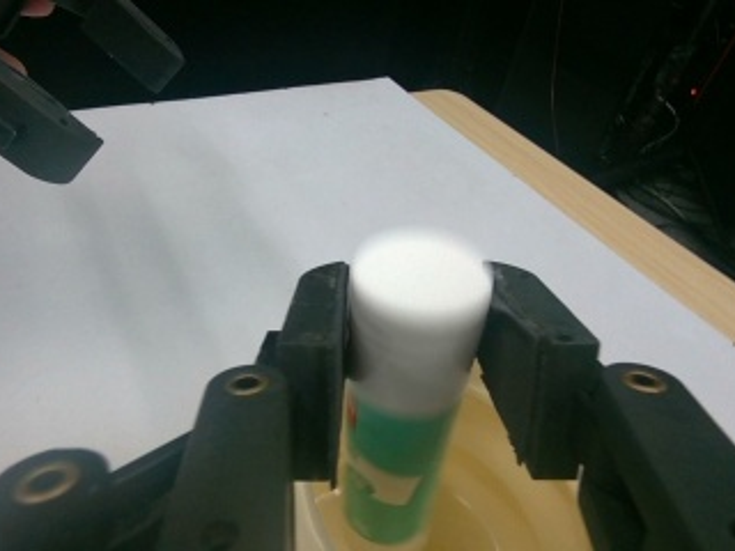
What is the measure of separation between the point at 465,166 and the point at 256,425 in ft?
1.252

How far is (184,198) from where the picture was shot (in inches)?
13.01

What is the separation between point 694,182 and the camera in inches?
61.42

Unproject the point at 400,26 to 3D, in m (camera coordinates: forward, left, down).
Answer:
(1.224, -0.082, -0.614)

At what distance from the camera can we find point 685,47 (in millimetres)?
1407

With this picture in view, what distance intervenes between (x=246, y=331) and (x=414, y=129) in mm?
274

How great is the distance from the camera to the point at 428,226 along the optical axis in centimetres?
34.6

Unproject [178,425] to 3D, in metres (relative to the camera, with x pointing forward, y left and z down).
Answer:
(0.216, 0.082, 0.065)

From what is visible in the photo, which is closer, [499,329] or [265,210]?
[499,329]

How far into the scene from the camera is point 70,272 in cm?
27.0

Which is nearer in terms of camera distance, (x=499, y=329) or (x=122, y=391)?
(x=499, y=329)

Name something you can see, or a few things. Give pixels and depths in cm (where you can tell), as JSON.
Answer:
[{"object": "glue stick", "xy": [419, 299], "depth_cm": 8.4}, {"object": "cup", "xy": [485, 506]}]

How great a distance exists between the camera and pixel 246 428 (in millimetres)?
61

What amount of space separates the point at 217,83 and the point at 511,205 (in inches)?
23.30

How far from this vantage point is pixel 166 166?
1.163 ft

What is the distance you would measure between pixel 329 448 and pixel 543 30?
1.397 m

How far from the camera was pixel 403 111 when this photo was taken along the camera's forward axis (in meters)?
0.476

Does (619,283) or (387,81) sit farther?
(387,81)
